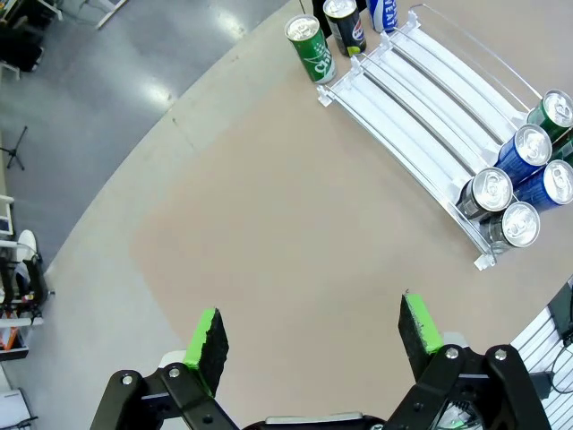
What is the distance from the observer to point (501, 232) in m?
0.31

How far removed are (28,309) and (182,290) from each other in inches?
89.21

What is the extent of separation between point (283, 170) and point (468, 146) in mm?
303

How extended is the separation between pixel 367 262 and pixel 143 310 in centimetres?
157.1

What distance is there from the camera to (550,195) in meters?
0.28

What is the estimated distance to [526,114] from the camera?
409mm

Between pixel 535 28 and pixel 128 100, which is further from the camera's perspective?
pixel 128 100

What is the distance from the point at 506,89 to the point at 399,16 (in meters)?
0.24

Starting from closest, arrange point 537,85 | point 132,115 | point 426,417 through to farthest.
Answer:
point 426,417 < point 537,85 < point 132,115

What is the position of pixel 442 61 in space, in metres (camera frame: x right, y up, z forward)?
(0.267, 0.269, 0.463)

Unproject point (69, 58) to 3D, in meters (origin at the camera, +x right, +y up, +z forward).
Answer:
(-2.131, 1.580, 2.403)

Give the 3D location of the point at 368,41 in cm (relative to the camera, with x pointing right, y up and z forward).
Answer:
(14.9, 32.2, 51.5)

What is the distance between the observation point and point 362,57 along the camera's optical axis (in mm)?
516

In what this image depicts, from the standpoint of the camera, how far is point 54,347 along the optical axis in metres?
1.92

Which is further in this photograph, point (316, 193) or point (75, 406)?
point (75, 406)

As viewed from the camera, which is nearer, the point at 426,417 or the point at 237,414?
the point at 426,417

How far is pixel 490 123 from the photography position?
0.43 meters

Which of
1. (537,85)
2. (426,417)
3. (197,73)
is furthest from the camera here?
(197,73)

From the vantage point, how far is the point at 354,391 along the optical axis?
454 millimetres

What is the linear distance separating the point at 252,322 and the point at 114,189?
1726mm

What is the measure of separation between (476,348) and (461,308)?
7.0 centimetres

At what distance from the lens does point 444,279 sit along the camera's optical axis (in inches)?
17.12

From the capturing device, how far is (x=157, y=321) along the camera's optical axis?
162.6 cm
